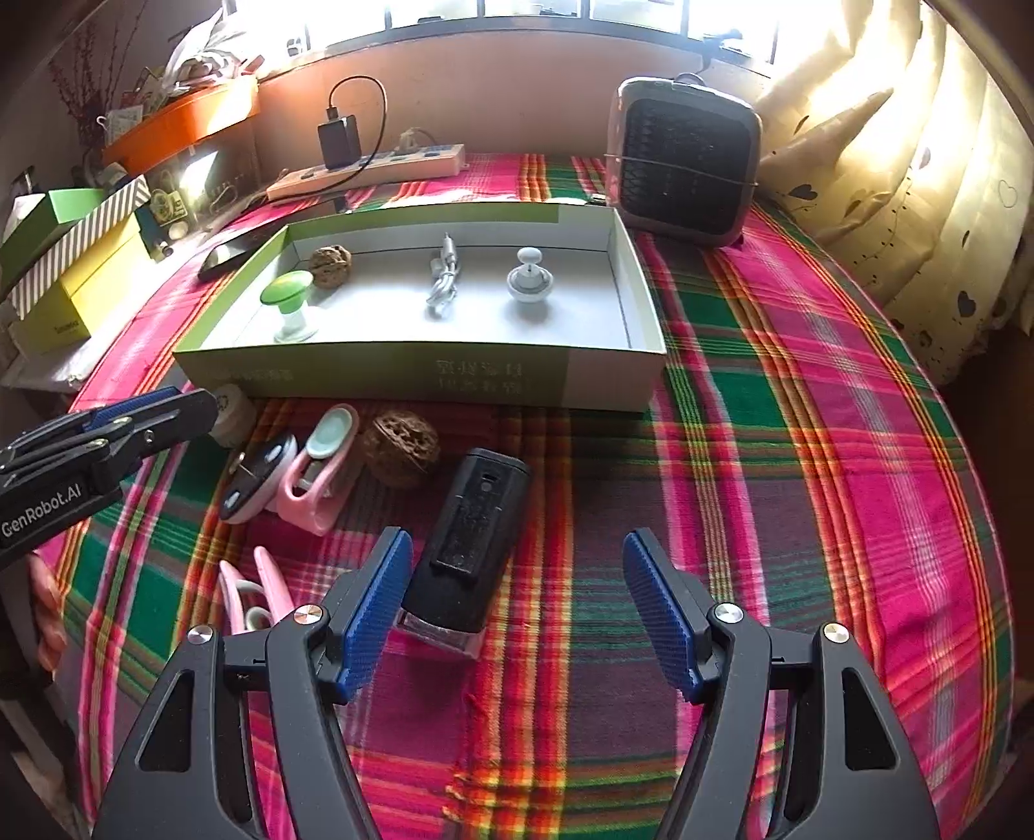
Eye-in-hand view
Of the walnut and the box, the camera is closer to the walnut.
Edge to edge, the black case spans 24 mm.
